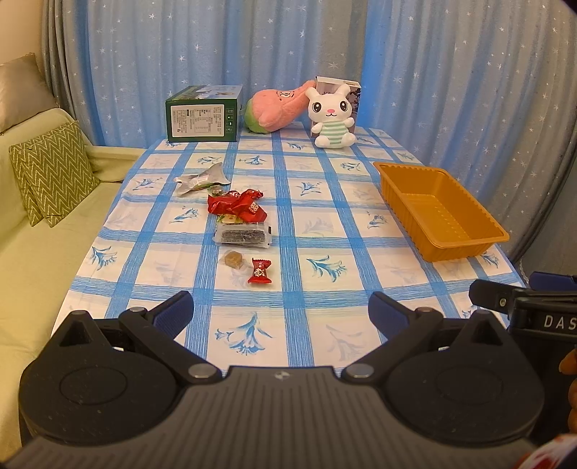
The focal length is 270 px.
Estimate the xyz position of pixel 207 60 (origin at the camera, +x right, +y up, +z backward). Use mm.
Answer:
(-290, 652, -874)

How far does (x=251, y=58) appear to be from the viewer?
34.37 inches

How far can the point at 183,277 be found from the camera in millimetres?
351

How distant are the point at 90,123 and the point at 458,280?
65.28 inches

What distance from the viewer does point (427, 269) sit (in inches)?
15.59

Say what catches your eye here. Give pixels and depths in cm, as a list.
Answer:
- silver foil pouch (202, 179): 52.0 cm
- small brown cube (233, 260): 37.1 cm
- red wrapped candy (260, 271): 35.2 cm
- table (314, 202): 52.0 cm
- small carton (354, 87): 68.7 cm
- dark filling (243, 236): 40.0 cm

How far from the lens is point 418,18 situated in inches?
25.65

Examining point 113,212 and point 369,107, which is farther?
point 369,107

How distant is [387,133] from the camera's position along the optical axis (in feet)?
3.17

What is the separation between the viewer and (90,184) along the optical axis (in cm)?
104.3

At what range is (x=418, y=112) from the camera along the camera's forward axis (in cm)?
87.7

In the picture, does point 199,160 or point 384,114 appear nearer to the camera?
point 199,160

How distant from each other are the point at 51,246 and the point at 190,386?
1.14 meters

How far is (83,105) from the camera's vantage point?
3.394 feet

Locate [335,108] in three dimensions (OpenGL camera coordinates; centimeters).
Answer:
(14.3, 32.2, -66.6)

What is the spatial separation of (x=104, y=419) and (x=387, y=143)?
957 mm

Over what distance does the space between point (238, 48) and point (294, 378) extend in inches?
43.67

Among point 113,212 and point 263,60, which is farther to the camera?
point 263,60
